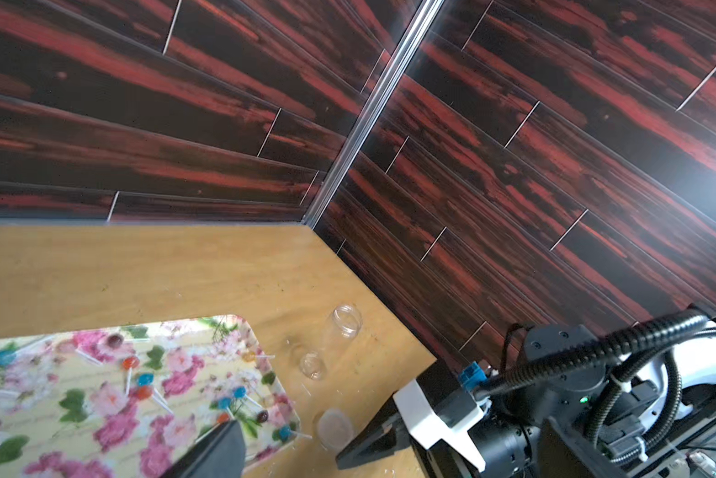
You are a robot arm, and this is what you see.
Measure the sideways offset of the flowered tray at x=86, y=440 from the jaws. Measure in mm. 280 millimetres to the left
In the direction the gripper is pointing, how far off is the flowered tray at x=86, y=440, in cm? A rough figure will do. About 12 centimetres
